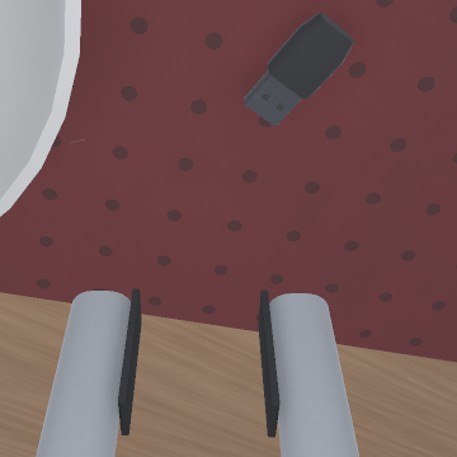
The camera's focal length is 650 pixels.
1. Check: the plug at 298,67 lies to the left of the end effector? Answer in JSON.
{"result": false}
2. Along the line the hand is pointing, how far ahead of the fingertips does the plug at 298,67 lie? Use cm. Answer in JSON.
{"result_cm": 7.4}
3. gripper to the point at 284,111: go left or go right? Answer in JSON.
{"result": "right"}
